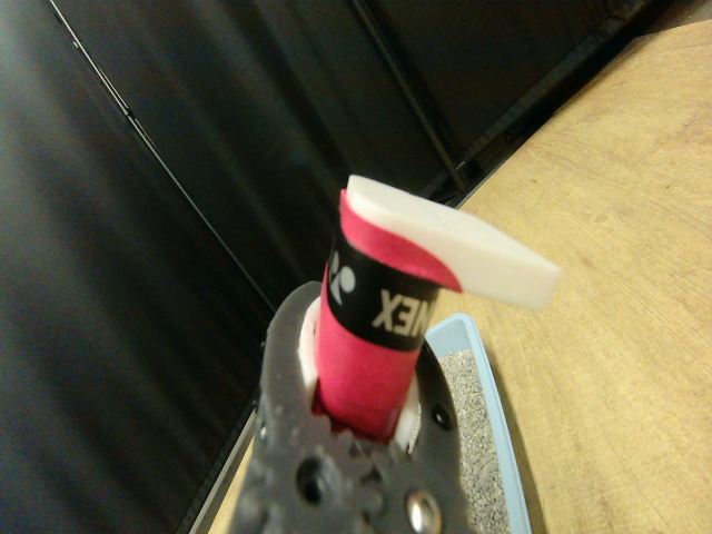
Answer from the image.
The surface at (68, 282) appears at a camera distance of 60.5 cm.
